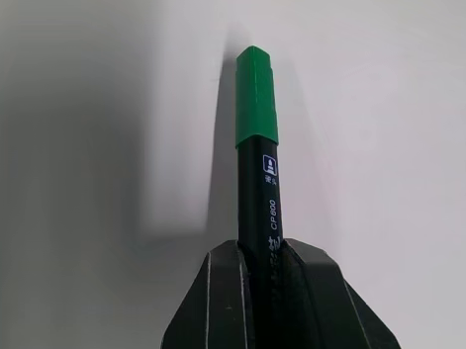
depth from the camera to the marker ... 9.1 cm
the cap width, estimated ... 1.1 cm
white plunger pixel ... No white plunger visible
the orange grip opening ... Not visible
